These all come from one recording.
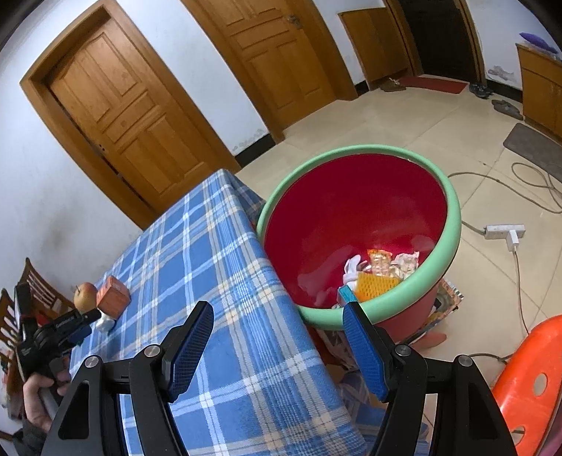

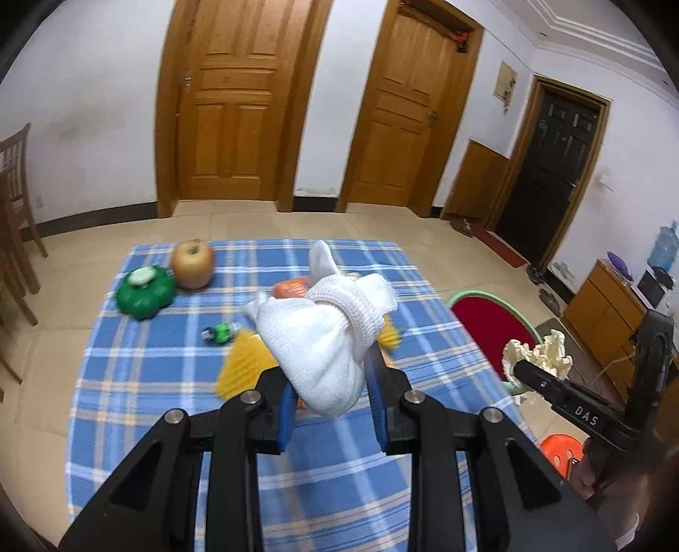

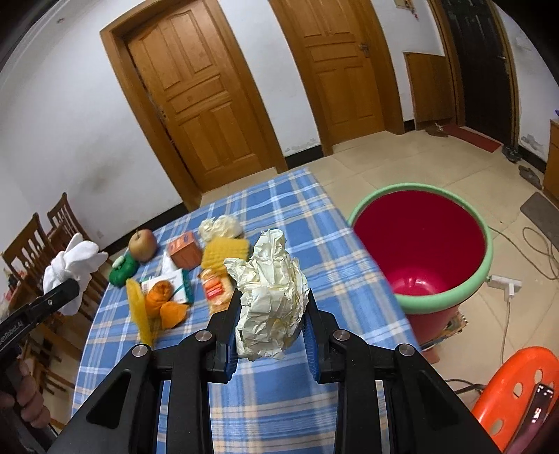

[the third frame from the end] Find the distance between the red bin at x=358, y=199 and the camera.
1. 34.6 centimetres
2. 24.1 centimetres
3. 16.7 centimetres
1.

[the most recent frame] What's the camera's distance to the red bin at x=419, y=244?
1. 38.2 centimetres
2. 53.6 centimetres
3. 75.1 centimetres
1.

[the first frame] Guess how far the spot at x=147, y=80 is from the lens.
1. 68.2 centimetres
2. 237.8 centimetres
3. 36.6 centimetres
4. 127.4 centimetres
4.

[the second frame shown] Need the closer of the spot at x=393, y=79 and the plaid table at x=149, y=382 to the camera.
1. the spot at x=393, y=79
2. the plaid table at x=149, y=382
2.

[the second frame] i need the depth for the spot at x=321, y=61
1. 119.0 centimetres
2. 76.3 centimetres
1.

